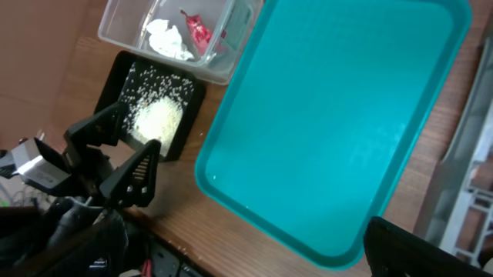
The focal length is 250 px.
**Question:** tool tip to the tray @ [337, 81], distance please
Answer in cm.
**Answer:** 35.0 centimeters

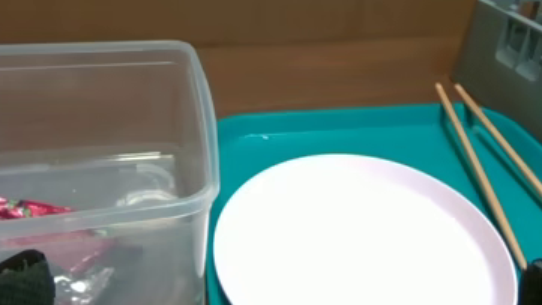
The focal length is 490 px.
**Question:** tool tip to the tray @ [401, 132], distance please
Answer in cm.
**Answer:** 38.4 centimeters

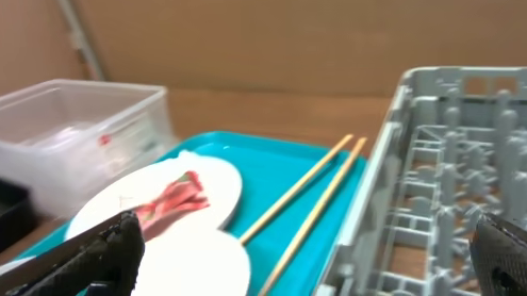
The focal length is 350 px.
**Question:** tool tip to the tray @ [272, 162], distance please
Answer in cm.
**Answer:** 39.9 centimeters

